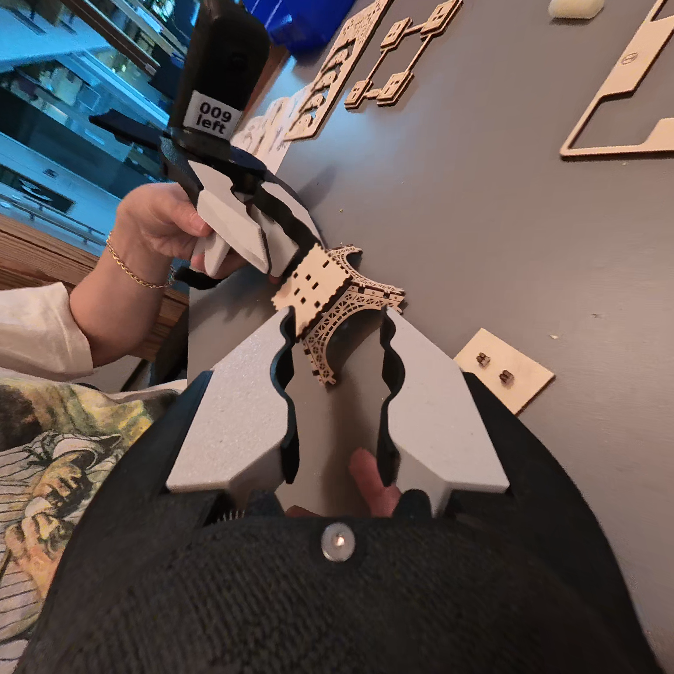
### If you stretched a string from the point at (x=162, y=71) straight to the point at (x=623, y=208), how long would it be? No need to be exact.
approx. 365 cm

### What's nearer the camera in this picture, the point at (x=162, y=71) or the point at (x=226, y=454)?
the point at (x=226, y=454)

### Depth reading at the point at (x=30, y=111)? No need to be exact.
approx. 378 cm

